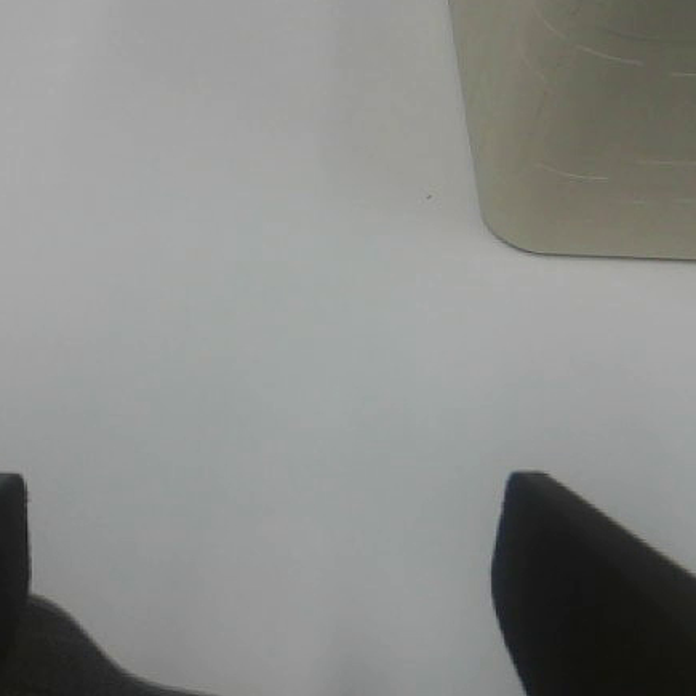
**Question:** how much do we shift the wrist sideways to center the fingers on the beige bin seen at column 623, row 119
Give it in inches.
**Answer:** right by 6.2 inches

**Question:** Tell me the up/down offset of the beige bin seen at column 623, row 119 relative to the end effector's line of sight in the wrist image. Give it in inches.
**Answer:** up by 1.2 inches

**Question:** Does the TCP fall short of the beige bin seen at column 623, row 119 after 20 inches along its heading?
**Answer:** nope

